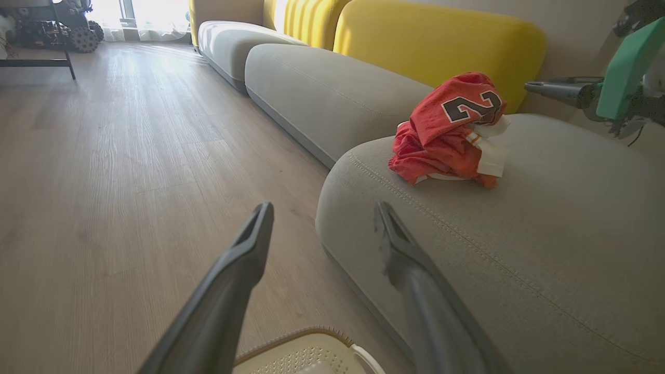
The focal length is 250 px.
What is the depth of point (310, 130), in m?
1.05
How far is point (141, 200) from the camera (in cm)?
79.2
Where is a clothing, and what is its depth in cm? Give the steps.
Position in the image: (444, 149)
Edge pixels: (447, 179), (452, 78)
Size in pixels = √((452 - 447)² + (179 - 78)²) = 101 px
Actual size ≈ 16.1 cm
Distance from the camera = focal length · actual size / size in pixels = 250 · 16.1 / 101 = 39.9 cm
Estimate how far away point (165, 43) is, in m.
3.00
